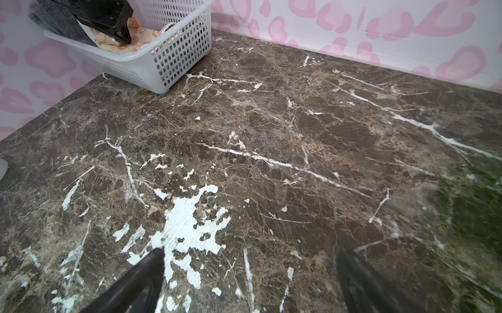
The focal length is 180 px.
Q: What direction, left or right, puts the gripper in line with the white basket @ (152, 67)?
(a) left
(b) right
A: (a) left
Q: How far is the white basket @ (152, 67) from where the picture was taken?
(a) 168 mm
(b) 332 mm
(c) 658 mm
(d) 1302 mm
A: (b) 332 mm
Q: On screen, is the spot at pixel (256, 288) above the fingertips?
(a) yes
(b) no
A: (b) no
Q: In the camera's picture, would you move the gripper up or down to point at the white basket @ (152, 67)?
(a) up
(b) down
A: (a) up
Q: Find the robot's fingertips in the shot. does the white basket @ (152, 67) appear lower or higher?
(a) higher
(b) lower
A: (a) higher
